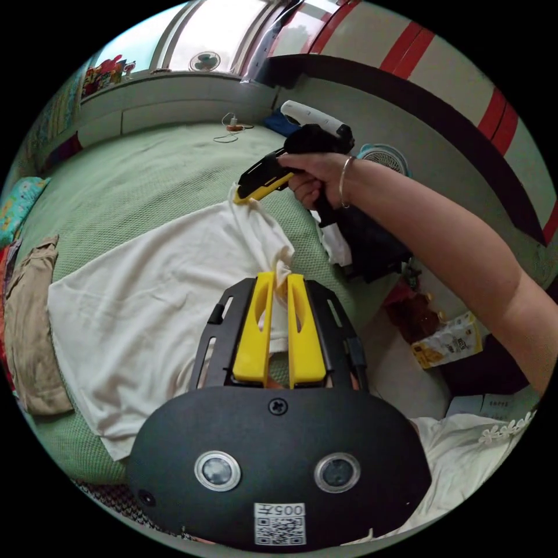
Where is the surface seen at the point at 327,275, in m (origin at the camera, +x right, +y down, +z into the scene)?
(0.108, -0.020, 0.375)

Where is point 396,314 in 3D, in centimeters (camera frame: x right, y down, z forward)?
(97.4, 26.2, 117.1)

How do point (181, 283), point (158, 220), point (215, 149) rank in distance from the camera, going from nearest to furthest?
point (181, 283)
point (158, 220)
point (215, 149)

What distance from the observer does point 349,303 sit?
0.358 meters

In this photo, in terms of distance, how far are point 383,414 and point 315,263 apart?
0.358 metres

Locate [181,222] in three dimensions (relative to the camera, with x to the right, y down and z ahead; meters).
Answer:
(-0.229, -0.140, 0.318)

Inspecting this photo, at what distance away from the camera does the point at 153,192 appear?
32.6 centimetres

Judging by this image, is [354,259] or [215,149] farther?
[215,149]

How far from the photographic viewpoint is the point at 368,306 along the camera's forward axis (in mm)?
395

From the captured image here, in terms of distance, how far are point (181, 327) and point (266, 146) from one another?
1.072 metres

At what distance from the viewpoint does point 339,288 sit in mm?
367

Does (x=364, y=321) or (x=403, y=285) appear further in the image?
(x=403, y=285)

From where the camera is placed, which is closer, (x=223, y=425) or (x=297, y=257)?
(x=223, y=425)

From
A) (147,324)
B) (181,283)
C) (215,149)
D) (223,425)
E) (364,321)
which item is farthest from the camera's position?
(215,149)

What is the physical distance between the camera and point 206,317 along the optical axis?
0.243m

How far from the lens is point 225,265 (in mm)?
308

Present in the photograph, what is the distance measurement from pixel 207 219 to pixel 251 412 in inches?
15.54

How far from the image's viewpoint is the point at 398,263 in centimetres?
34.0

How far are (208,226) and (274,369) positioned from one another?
32.5cm

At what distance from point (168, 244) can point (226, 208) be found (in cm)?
16.5

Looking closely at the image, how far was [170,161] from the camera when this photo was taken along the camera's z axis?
444mm

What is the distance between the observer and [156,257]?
262mm

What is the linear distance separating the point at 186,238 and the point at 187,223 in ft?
0.149
